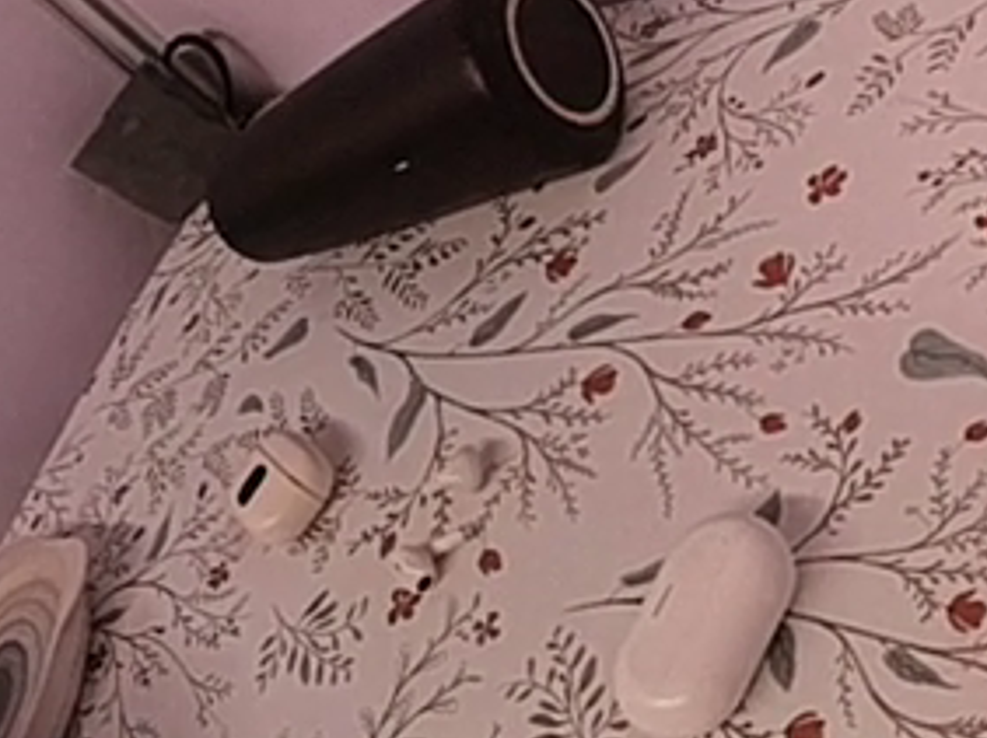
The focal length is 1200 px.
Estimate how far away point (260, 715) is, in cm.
44.5
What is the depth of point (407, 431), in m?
0.477
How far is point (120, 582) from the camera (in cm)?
55.9
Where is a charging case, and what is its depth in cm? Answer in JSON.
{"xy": [694, 645], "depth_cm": 31.7}
